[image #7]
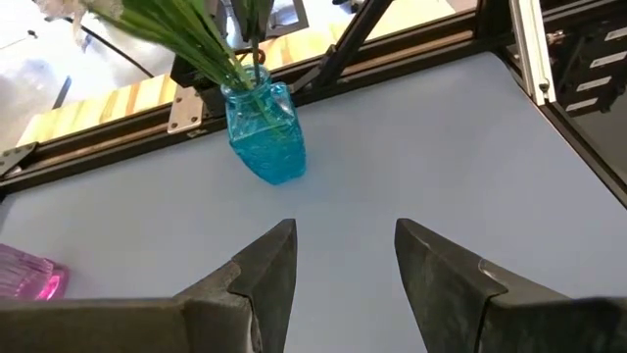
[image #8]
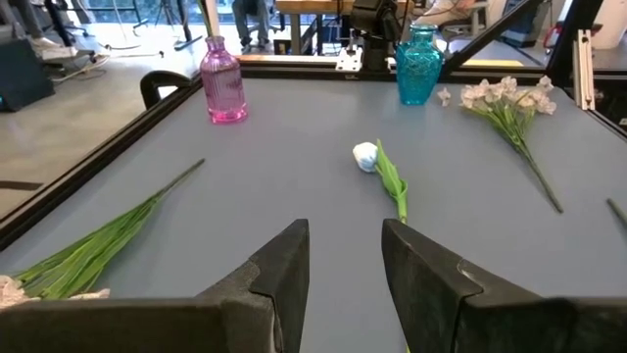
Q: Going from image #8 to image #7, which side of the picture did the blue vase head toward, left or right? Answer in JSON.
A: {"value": "left"}
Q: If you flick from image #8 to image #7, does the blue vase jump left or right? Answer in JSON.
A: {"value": "left"}
